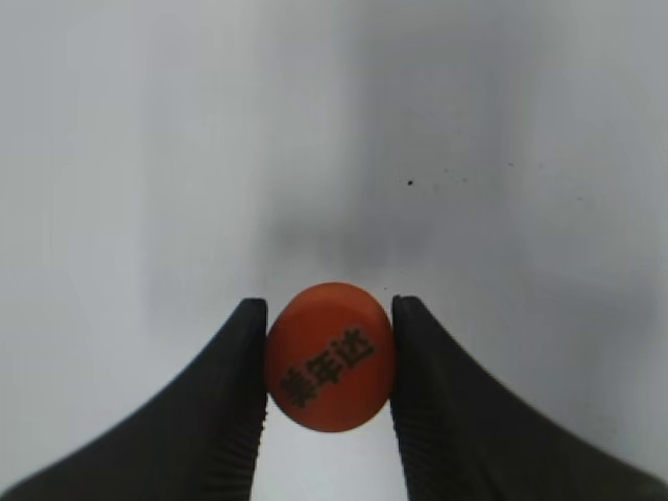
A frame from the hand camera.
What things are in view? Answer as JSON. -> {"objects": ["round orange-red object with dark Chinese characters", "two dark gripper fingers", "pale grey surface with small dark specks"]}
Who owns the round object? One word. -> Unknown
How far away from the viewer does the surface at [328, 188] sit? -> 142 mm
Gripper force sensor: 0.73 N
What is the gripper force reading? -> The gripper force sensor reads 0.73 N.
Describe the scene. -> Two dark gripper fingers reach in from the bottom of the view, with a round orange-red object between their tips. The object has dark Chinese characters on it. Behind it is a plain, pale grey surface with soft shadows and a few small dark specks.
What distance separates the small round orange cap located at [330, 356] from the camera? -> 104 mm
